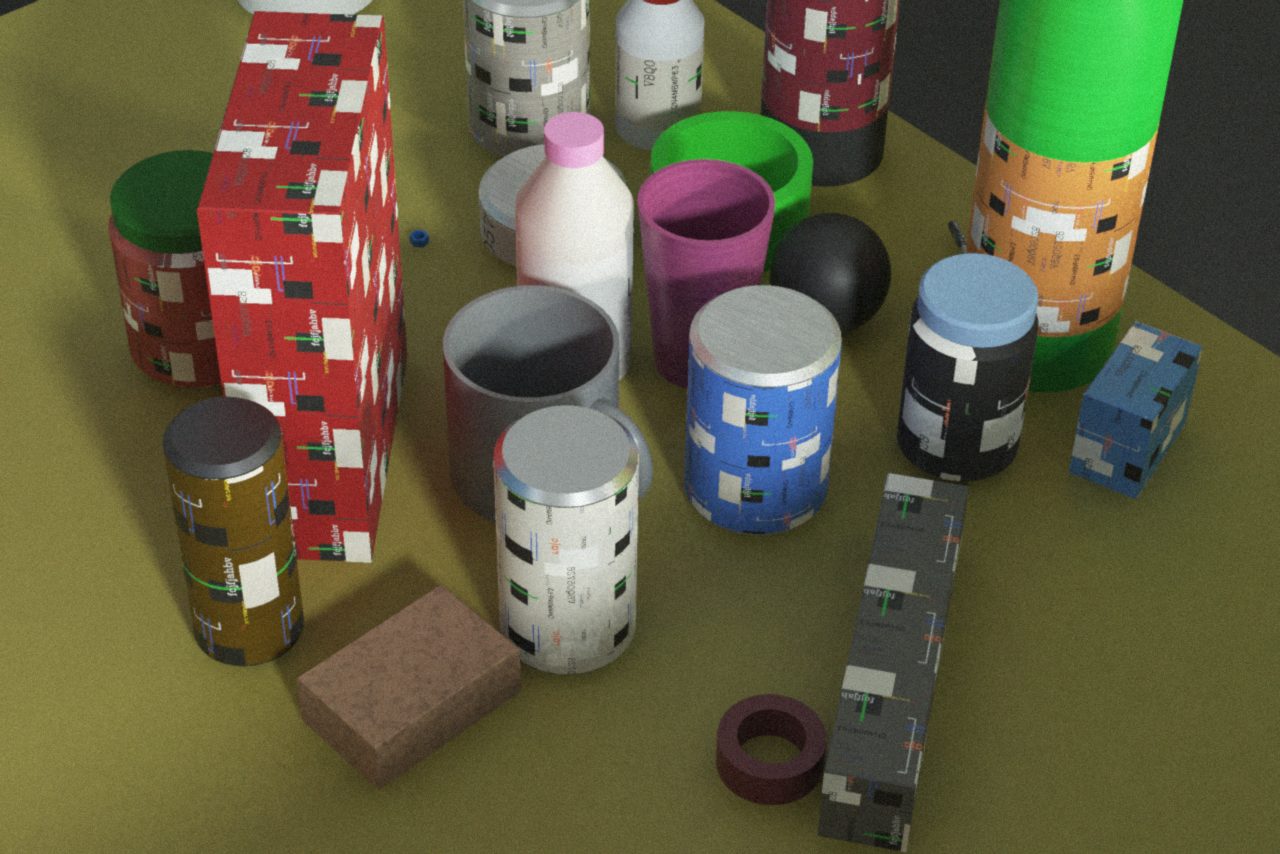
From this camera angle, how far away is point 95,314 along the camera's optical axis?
1.35 m

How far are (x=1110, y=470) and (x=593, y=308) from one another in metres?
0.28

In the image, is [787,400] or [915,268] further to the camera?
[915,268]

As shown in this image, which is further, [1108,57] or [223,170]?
[1108,57]

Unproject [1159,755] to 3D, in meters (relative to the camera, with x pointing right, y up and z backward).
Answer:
(0.242, -0.153, -1.131)

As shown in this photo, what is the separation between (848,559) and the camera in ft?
4.00

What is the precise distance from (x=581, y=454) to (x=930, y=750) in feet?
0.71

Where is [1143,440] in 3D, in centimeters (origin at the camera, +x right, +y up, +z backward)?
(25.5, -0.7, -122.7)

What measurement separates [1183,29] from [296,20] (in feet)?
5.49

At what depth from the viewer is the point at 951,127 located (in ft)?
8.22

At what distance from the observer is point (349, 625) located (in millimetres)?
1183

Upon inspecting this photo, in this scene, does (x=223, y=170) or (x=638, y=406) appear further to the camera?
(x=638, y=406)

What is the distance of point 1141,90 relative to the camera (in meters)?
1.19

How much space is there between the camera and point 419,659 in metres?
1.13

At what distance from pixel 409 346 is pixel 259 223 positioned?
273 mm

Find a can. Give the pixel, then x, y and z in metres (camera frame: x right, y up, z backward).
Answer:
[567,538], at (-0.033, -0.050, -1.093)

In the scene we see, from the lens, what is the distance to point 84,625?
46.50 inches

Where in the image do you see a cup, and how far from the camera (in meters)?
(693, 264), 1.240 meters

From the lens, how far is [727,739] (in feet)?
3.64
